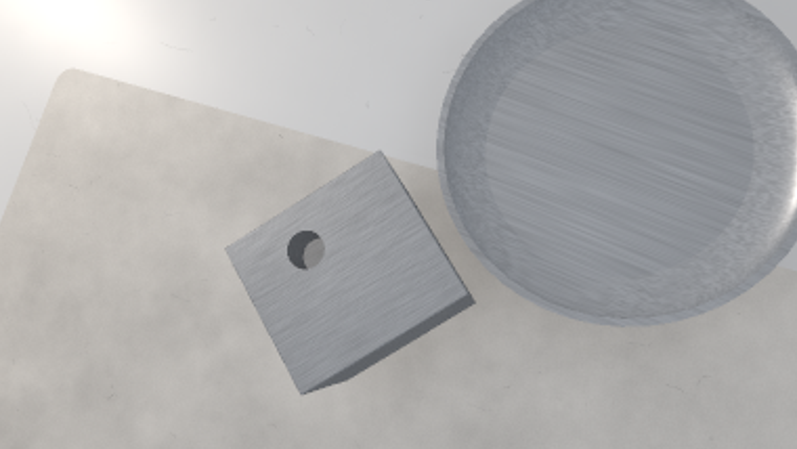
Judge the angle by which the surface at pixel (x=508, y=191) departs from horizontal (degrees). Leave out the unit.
0
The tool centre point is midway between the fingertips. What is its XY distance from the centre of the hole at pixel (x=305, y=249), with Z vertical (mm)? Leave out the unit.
92
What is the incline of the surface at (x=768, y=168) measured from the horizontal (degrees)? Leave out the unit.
21
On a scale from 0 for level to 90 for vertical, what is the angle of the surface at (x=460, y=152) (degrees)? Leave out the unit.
29
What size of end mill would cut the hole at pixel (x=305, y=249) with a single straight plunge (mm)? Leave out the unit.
17
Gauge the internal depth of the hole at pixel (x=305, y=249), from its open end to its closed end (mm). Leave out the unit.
19
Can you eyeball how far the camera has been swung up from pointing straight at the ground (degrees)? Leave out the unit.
16
